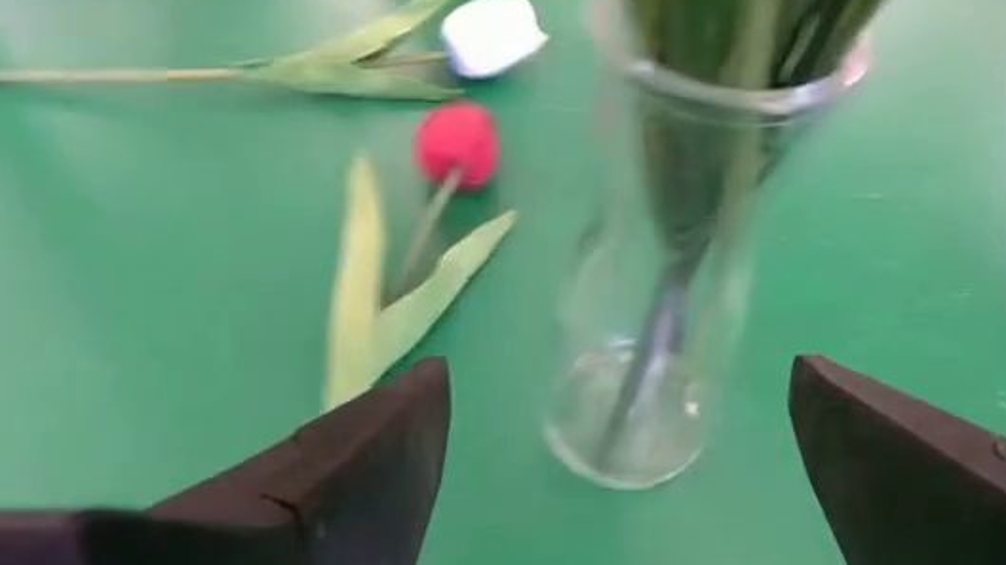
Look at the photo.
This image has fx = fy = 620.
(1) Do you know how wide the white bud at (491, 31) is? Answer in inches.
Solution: 1.4 in
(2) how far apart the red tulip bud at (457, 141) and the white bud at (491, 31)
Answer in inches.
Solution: 3.1 in
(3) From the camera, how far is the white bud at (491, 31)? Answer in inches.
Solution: 11.8 in
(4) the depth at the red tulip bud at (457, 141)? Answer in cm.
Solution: 25.5 cm
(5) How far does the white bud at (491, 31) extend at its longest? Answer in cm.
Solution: 5.0 cm
